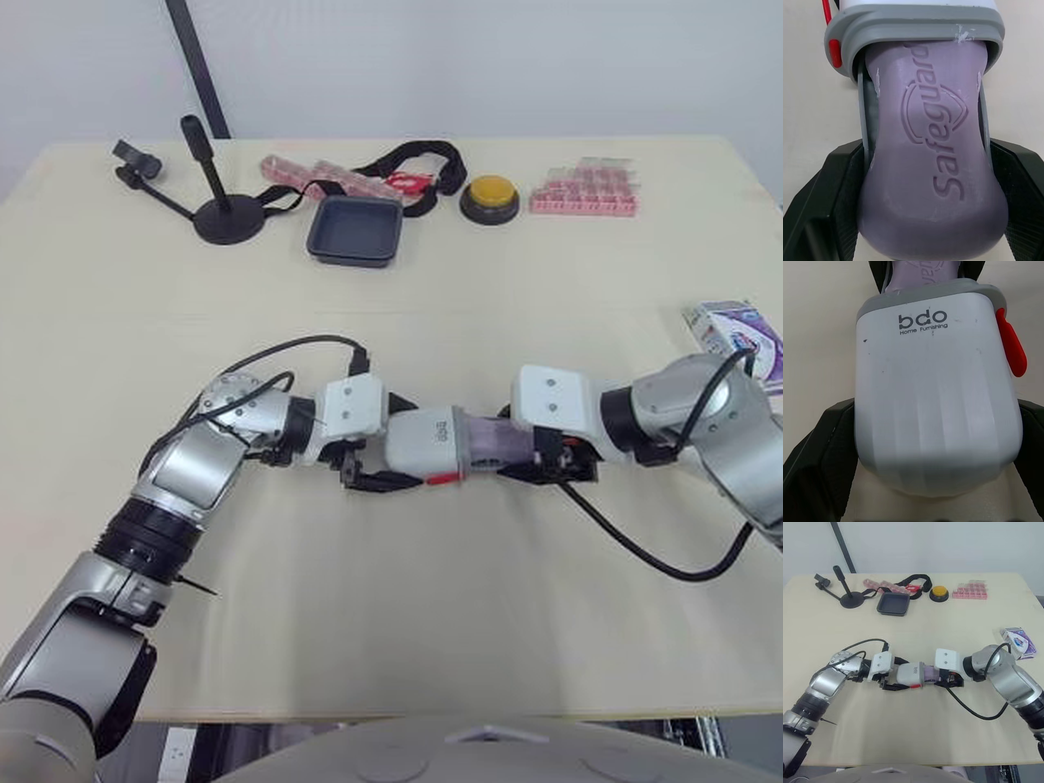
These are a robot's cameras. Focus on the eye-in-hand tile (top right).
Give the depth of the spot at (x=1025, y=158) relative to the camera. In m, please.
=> Close to 0.074 m.
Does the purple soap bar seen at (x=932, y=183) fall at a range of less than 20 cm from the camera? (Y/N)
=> Y.
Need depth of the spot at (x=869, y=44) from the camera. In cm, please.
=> The camera is 8.8 cm from the spot at (x=869, y=44).
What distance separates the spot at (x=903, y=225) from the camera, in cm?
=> Close to 6.6 cm.
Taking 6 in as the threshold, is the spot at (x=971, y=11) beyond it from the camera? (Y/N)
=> N.
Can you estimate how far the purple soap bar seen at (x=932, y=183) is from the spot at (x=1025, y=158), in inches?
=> That's roughly 1.2 in.
